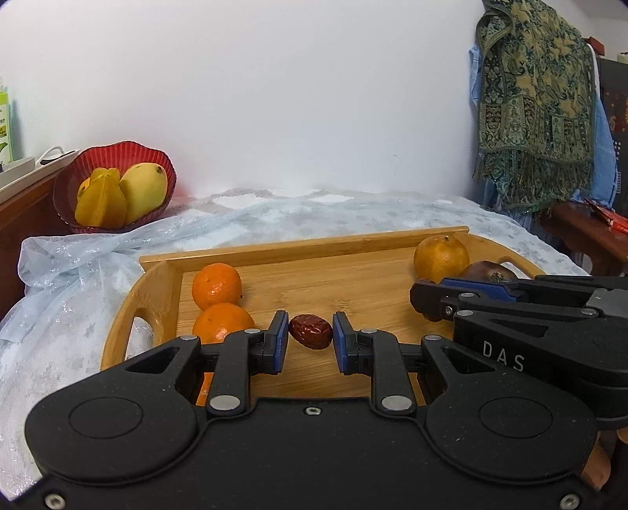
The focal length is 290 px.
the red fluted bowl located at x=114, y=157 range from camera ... 42.9cm.
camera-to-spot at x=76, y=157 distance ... 37.6cm.
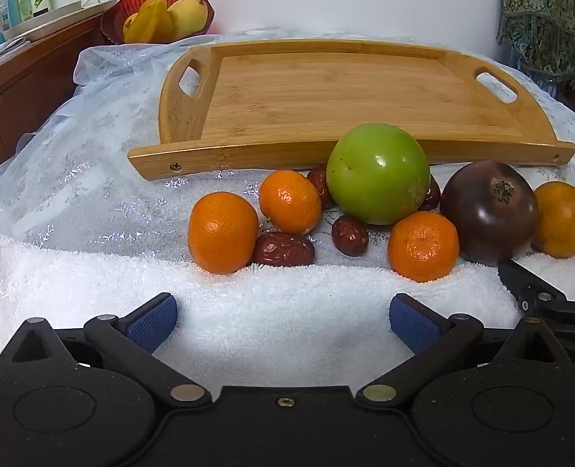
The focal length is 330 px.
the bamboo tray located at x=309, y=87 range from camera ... 29.7cm.
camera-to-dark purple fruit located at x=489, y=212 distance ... 15.6cm.
